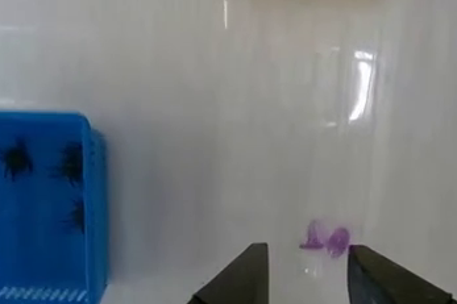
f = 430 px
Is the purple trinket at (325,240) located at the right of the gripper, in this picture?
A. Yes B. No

A. Yes

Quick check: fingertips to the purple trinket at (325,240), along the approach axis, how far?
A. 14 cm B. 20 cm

B. 20 cm

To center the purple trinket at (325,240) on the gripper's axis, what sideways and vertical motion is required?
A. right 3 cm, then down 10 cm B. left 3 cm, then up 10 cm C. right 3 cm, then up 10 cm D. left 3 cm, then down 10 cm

A. right 3 cm, then down 10 cm

